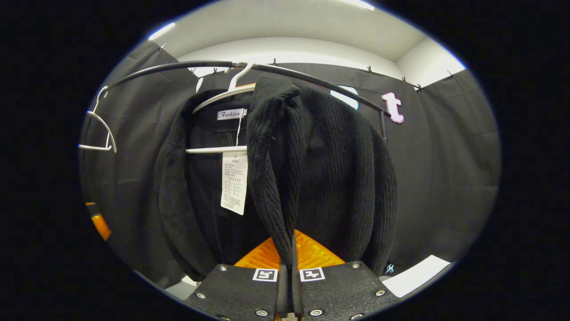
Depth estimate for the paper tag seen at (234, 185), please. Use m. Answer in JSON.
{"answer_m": 0.19}
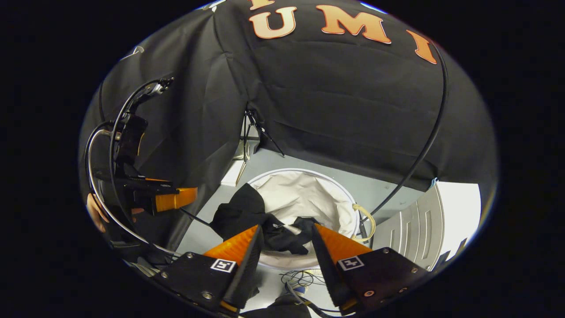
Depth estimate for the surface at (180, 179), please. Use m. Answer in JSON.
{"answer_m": 0.83}
